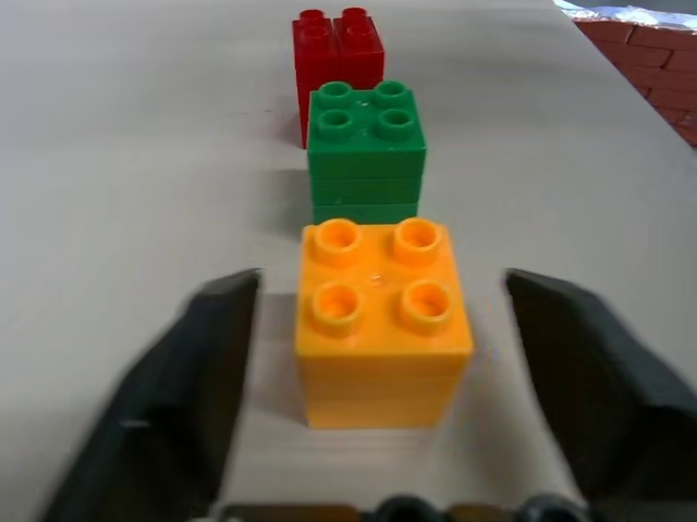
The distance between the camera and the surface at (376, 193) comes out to 0.123 metres.
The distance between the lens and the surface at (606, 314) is 0.075 metres.
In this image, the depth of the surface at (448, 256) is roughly 0.090 metres.
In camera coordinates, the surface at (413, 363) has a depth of 0.077 metres.
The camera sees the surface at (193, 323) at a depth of 0.077 metres.
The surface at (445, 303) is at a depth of 0.079 metres.
